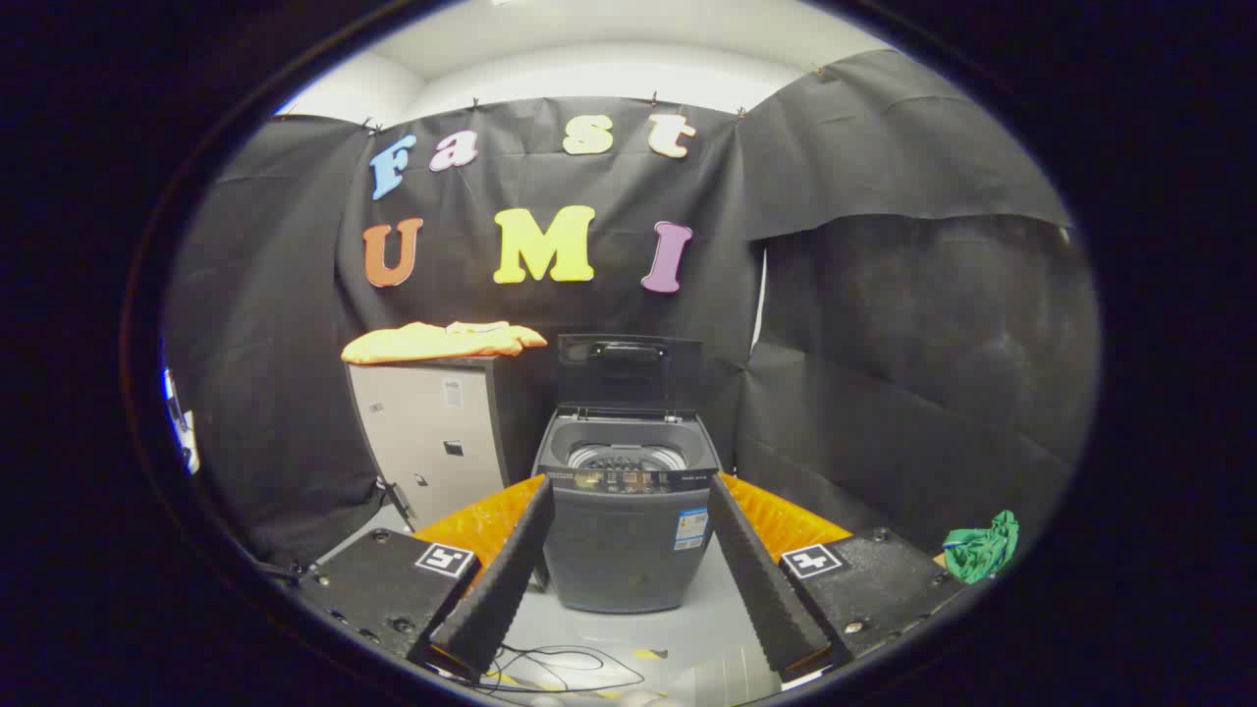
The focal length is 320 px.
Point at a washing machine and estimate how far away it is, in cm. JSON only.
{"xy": [626, 455], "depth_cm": 79.8}
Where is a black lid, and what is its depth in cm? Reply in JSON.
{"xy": [626, 371], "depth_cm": 81.5}
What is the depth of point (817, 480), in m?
0.774
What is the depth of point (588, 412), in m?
0.823
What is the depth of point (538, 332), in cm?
113.3
